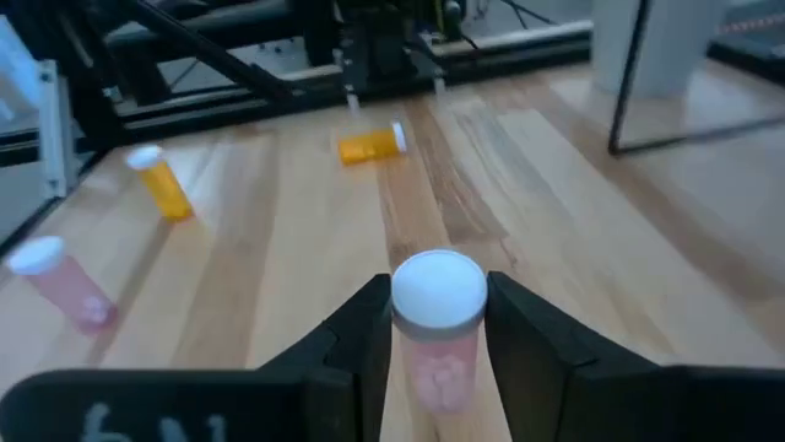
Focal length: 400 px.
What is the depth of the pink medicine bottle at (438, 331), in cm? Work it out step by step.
Physical size: about 2.1 cm
Endpoints: (401, 331), (477, 331)
Size in pixels = 477 - 401 = 76 px
Depth = focal length * physical size / size in pixels = 400 * 2.1 / 76 = 11.1 cm
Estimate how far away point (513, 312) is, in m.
0.083
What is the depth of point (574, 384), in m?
0.061
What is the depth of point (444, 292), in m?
0.109
